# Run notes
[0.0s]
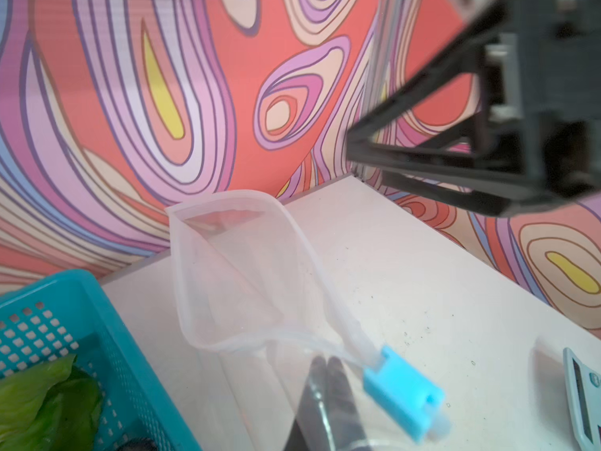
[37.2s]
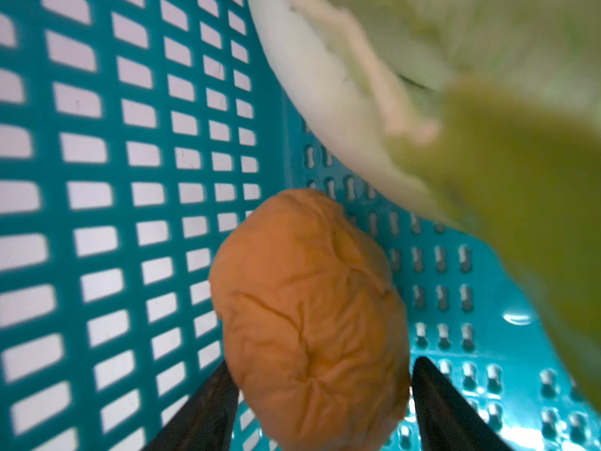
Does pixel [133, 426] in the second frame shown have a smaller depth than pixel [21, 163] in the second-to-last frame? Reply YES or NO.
YES.
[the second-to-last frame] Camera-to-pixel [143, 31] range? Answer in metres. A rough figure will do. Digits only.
0.37
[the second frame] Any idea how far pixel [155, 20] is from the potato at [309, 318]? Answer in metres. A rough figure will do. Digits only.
0.10
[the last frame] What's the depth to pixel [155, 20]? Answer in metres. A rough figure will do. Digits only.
0.09
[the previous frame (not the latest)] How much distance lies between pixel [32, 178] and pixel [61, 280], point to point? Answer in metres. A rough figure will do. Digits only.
0.14
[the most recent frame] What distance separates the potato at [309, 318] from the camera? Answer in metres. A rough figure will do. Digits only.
0.07
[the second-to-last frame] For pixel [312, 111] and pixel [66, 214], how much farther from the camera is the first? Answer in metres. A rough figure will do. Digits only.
0.17
